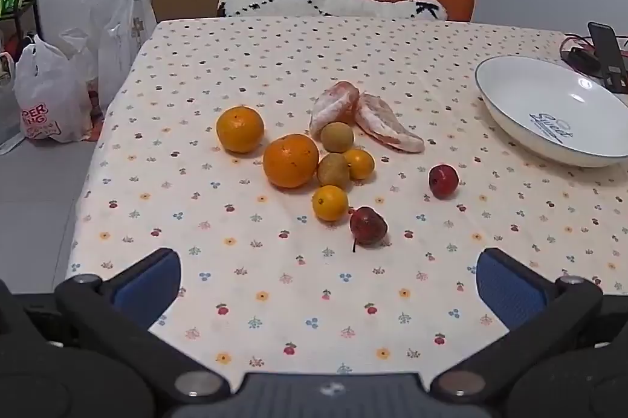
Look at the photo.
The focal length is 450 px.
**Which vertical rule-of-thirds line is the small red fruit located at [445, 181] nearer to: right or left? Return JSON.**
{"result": "right"}

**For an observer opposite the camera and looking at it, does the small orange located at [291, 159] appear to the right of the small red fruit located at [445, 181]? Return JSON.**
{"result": "yes"}

